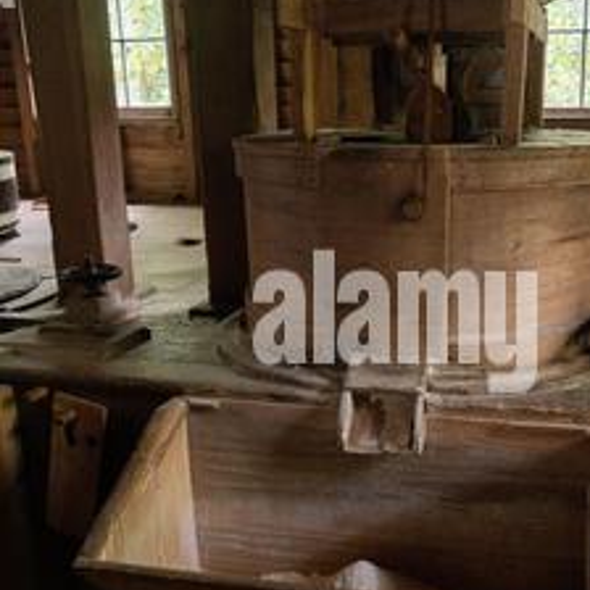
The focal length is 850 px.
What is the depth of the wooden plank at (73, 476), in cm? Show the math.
Edge pixels: (81, 396), (69, 539)
Actual span ~ 35.3 cm
Span in the image = sqrt((81 - 69)**2 + (539 - 396)**2) = 144 px
Depth = focal length * actual span / span in the image = 850 * 35.3 / 144 = 208.4 cm
